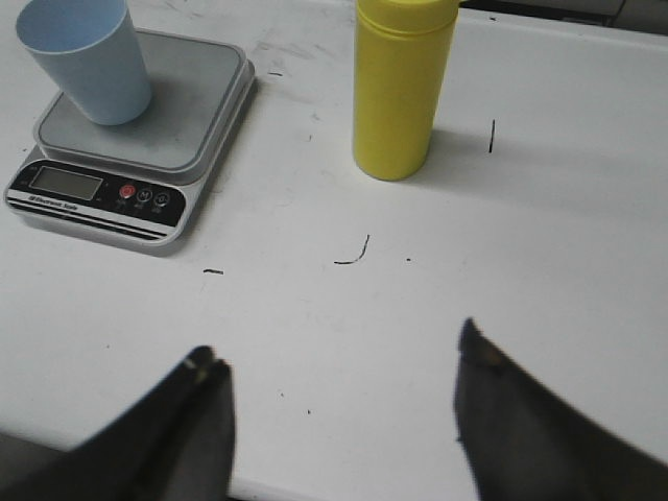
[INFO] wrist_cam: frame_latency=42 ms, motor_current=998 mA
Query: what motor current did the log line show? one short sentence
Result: The logged motor current was 998 mA.
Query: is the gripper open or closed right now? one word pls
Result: Open
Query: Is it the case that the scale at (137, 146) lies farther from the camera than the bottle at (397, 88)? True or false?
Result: true
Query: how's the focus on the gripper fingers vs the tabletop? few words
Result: Fingers blurry, tabletop fairly sharp
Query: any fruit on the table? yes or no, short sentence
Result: No, there's no fruit on the table.
